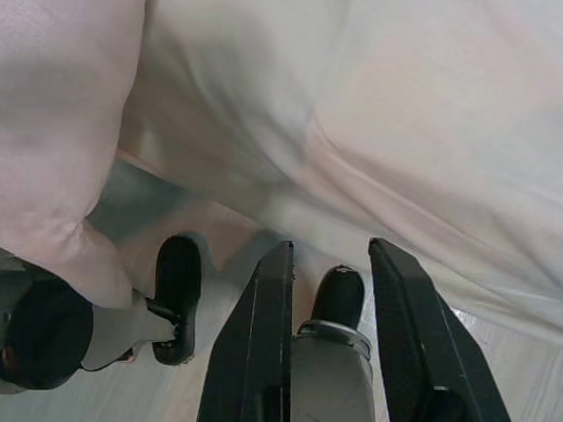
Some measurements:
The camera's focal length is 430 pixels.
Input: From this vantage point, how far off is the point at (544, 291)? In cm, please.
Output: It's 21.2 cm away.
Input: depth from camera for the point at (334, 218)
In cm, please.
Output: Around 24.3 cm.
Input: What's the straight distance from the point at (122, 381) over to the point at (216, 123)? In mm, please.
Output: About 644 mm, straight-line.
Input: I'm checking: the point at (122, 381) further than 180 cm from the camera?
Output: no
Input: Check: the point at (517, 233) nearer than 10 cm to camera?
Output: no
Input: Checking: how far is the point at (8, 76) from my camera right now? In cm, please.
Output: About 11.1 cm.
